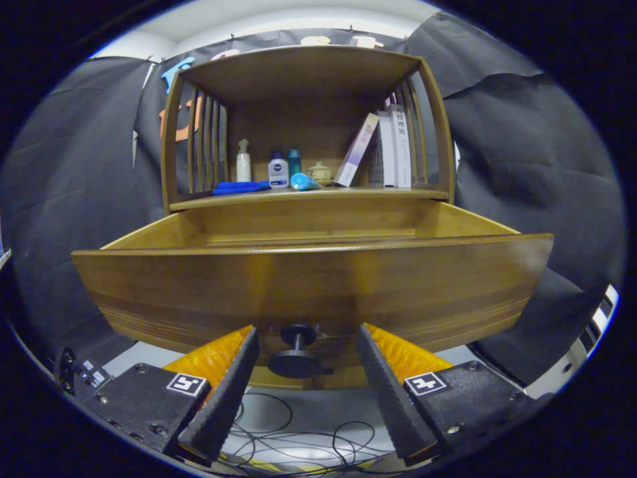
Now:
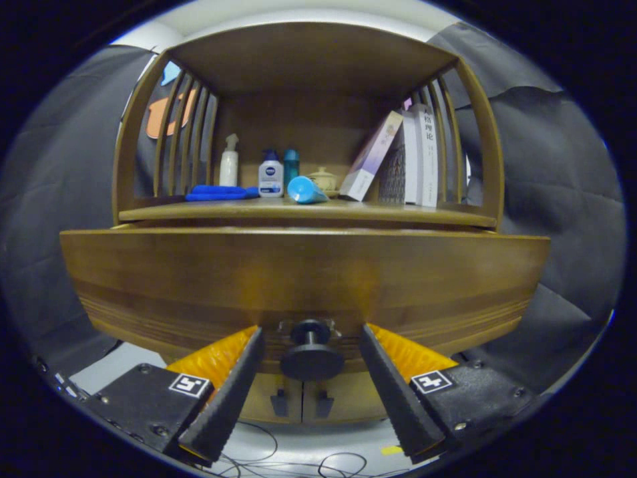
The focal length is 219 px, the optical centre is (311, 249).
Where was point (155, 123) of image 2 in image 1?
hidden
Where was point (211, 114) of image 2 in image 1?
[223, 122]
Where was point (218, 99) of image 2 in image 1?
[227, 109]
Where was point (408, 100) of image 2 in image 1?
[388, 99]
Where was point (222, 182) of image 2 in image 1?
[239, 178]
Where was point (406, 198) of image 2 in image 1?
[386, 182]
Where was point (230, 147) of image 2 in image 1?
[243, 150]
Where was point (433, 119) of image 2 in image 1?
[404, 116]
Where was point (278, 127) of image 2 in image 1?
[280, 130]
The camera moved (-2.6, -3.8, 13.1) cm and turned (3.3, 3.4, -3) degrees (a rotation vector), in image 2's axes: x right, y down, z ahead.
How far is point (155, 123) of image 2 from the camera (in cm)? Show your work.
Same point in image 1: hidden, so can't triangulate
Estimated depth ≈ 65.7 cm
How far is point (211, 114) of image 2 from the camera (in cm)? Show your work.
Same point in image 1: (223, 122)
Lens distortion: too large to triangulate
Estimated depth ≈ 43.6 cm
